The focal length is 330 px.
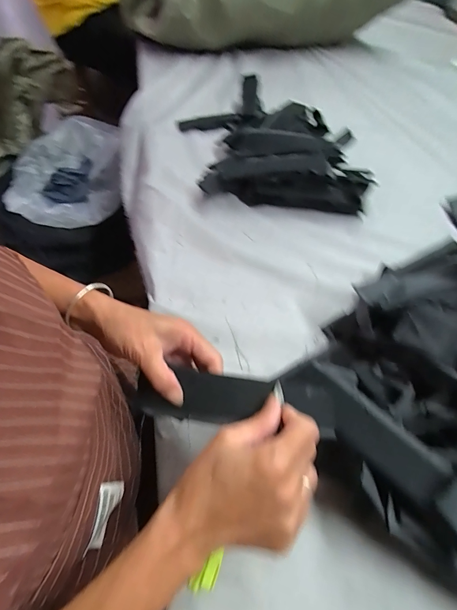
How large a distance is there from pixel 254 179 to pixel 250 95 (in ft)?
1.17

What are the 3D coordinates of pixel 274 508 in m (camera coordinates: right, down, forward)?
(0.031, 0.135, 0.217)

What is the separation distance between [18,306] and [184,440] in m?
0.22

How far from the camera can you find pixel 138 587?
204 millimetres

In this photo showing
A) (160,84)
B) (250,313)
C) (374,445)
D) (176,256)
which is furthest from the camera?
(160,84)

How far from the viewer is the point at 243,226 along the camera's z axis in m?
0.57

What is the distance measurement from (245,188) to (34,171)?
75.7 cm

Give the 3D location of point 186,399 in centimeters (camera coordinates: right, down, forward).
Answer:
(-3.8, 8.7, 29.9)

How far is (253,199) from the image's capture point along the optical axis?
602mm

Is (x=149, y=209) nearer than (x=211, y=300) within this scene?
No

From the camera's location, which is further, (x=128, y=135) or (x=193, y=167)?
(x=128, y=135)

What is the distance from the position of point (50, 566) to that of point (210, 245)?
429 mm

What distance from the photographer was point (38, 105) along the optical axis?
1.08 meters

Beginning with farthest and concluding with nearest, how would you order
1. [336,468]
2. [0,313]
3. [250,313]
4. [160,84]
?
[160,84], [250,313], [336,468], [0,313]

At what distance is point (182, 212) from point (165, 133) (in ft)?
0.95

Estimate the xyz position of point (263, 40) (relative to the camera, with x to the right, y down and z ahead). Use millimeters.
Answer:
(110, -821, 1010)

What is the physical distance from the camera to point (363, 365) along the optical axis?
38.7 centimetres

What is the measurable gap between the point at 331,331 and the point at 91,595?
1.193ft

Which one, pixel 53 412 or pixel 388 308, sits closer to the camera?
pixel 53 412

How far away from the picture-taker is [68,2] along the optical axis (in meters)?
1.18

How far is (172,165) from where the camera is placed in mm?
669

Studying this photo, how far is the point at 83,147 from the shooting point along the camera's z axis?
3.421 ft

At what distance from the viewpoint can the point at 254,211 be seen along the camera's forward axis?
0.59 m
